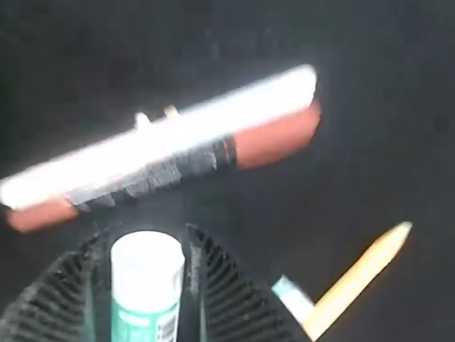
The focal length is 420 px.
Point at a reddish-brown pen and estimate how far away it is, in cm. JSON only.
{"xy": [259, 145], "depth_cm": 18.6}
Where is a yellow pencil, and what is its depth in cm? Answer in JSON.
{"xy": [333, 303], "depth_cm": 20.1}
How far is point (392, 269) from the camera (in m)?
0.21
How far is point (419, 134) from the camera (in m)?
0.20
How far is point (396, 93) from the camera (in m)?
0.19
